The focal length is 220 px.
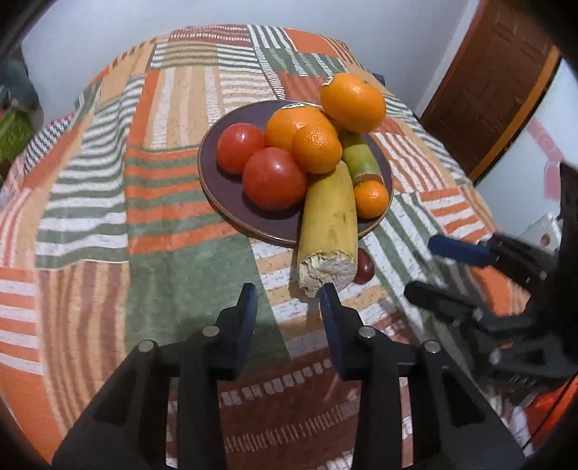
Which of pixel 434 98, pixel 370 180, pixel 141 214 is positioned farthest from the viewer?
pixel 434 98

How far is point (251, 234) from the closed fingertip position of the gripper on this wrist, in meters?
0.058

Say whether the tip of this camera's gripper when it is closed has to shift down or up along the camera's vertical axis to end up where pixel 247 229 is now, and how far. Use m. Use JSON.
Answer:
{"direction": "up", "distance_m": 0.038}

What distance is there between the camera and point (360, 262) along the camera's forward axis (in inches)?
6.01

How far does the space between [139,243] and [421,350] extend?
0.184 meters

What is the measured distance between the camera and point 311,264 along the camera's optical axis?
0.115 meters

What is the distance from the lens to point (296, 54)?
1.196ft

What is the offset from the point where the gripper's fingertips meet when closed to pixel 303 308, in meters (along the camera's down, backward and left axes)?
(0.015, -0.011, -0.009)

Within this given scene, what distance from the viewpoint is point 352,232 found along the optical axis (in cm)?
12.6

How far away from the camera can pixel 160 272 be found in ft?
0.451

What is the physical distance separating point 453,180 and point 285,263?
0.961ft

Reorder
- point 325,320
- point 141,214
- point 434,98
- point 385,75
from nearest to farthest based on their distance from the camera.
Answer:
1. point 325,320
2. point 141,214
3. point 385,75
4. point 434,98

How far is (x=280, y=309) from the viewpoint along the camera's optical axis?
13.9 centimetres

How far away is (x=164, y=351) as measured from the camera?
0.208 feet

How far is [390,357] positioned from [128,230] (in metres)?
0.186

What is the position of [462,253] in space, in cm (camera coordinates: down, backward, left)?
(1.5, -12.9, -12.9)

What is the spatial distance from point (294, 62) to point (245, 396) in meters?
0.504

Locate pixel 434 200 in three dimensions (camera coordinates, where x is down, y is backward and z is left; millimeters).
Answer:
(-41, -228, -177)

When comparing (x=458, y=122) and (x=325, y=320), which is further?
(x=458, y=122)

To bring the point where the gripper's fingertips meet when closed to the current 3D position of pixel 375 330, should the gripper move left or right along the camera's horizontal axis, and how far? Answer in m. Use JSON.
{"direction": "right", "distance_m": 0.034}

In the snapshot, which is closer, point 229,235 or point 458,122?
point 229,235

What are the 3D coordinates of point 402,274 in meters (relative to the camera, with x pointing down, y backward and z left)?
(0.034, -0.163, -0.092)

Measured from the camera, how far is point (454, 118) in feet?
4.430

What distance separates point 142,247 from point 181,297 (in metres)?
0.050

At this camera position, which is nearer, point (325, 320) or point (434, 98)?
point (325, 320)

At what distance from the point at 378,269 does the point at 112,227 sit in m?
0.228

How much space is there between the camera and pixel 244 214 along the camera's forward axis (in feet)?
0.544
